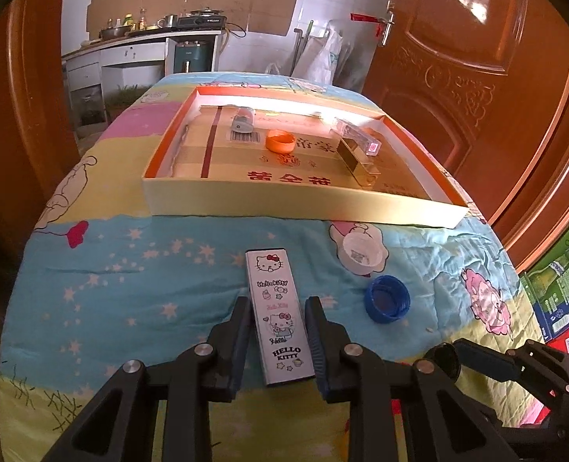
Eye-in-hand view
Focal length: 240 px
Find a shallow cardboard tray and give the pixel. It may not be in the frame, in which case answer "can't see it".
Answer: x=282, y=199
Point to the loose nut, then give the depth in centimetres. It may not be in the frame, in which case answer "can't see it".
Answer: can't see it
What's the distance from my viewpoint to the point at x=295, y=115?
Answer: 32.5cm
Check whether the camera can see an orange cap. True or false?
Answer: true
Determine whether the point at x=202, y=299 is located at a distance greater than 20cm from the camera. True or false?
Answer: false
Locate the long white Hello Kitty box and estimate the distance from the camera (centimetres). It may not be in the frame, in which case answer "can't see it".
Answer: x=272, y=277, 13.0cm
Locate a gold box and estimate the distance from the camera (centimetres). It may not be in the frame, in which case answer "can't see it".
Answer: x=360, y=160, 22.7cm
